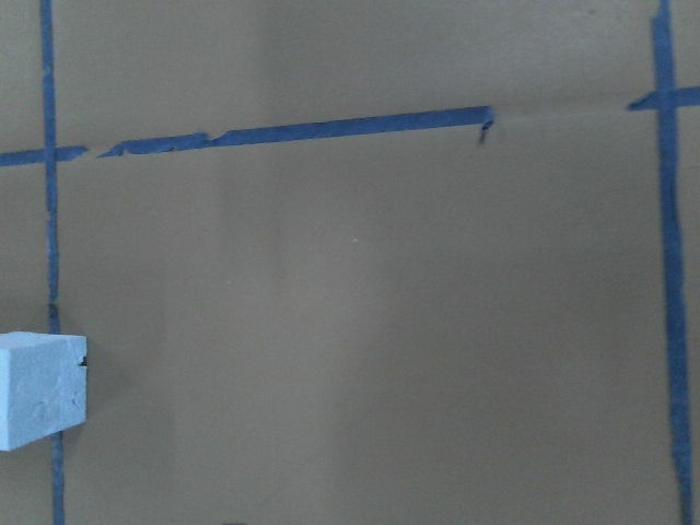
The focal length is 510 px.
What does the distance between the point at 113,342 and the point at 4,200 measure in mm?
138

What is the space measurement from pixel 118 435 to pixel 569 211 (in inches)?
12.89

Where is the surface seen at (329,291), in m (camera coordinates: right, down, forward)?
(-0.014, 0.019, 0.317)

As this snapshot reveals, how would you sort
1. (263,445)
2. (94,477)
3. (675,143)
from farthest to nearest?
(94,477) → (263,445) → (675,143)

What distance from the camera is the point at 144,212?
1.137 ft

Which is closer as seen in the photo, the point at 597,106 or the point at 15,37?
the point at 597,106

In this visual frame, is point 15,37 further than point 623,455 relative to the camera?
Yes

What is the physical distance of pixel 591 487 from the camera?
0.282 m

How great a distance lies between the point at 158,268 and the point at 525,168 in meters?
0.245

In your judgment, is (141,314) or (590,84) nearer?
(590,84)

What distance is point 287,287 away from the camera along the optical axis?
1.060 ft

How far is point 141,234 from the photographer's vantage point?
347mm

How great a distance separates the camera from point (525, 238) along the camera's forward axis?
0.290 meters

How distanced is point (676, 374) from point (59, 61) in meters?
0.445

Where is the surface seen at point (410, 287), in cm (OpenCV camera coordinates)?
(3.6, 1.6, 30.5)

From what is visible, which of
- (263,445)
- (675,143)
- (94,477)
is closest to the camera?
(675,143)

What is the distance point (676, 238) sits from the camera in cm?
27.2

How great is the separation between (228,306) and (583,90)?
0.823ft

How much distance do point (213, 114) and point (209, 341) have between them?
0.495 ft

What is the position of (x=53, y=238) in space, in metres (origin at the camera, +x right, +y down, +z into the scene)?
(-0.214, -0.016, 0.363)

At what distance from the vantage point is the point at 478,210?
0.972ft

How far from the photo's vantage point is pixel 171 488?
1.118 feet

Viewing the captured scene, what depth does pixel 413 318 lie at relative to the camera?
305 mm
